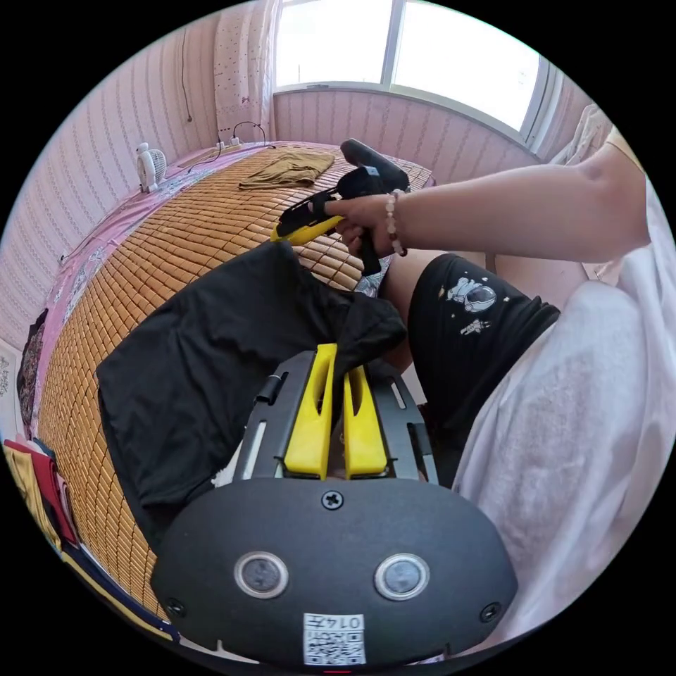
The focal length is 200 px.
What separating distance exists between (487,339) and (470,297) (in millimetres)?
70

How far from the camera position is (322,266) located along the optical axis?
34.1 cm

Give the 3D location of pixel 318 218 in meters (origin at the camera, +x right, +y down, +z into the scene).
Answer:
(-0.030, -0.181, 0.250)

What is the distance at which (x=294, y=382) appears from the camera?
90 millimetres

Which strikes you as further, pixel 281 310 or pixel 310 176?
pixel 310 176

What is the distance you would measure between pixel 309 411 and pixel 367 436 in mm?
26

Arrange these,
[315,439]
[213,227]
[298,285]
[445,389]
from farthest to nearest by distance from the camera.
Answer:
1. [213,227]
2. [298,285]
3. [445,389]
4. [315,439]

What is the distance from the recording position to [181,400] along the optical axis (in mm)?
228

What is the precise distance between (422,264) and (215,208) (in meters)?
0.60

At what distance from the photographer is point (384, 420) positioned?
0.07m

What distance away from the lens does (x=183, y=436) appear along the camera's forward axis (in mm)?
210

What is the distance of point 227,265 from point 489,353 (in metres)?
0.43

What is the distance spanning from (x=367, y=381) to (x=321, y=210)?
0.26 m

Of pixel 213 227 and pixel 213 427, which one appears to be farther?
pixel 213 227

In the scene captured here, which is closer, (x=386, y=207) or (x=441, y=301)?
(x=386, y=207)

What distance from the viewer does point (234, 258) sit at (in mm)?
317

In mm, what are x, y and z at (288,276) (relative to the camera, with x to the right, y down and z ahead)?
(-85, -114, 311)

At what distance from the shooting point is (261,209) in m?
0.42

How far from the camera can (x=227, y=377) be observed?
246 mm

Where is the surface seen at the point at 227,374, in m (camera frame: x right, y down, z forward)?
(-0.155, 0.041, 0.247)

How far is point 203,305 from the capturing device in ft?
0.92

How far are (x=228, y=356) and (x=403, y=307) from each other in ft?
1.01

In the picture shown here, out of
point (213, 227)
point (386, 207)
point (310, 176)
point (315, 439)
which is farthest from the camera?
point (310, 176)
